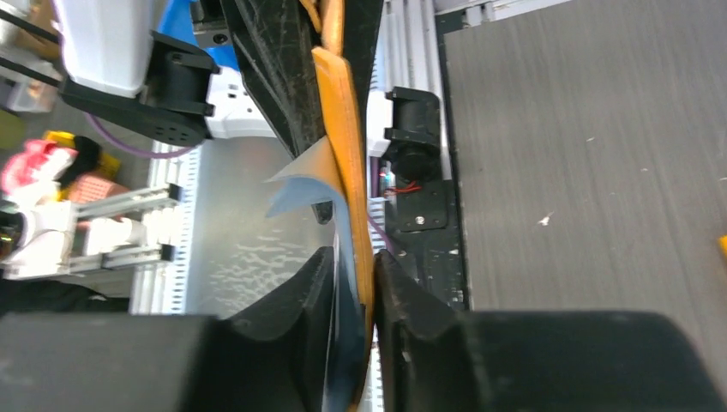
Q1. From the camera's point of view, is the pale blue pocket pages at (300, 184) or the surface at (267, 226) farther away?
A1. surface at (267, 226)

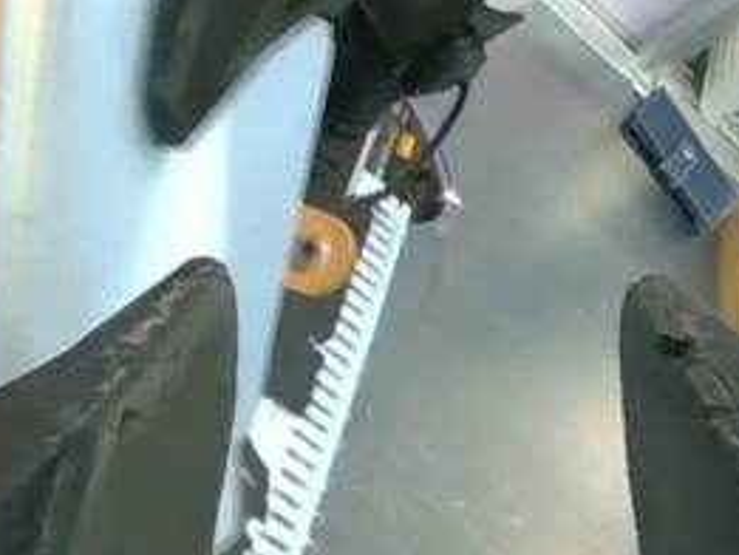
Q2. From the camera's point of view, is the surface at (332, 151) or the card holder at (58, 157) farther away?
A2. surface at (332, 151)

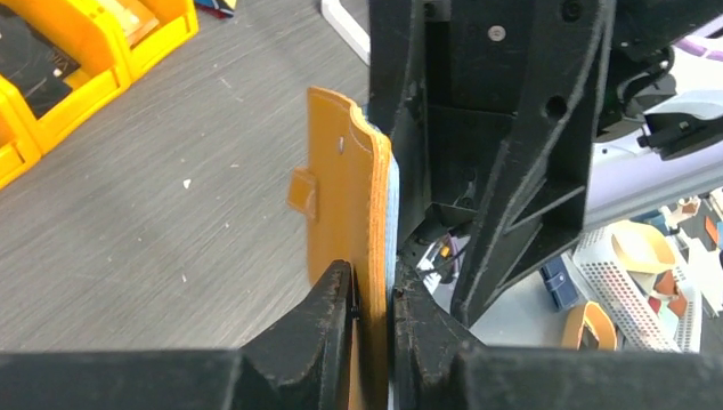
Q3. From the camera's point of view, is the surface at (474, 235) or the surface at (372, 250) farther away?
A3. surface at (474, 235)

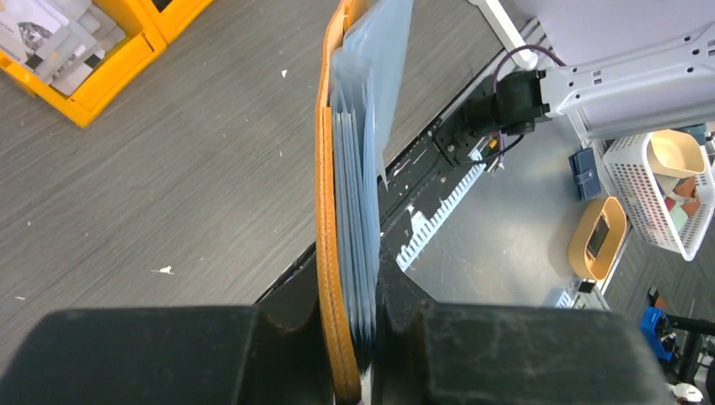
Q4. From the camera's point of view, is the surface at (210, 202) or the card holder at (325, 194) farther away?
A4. surface at (210, 202)

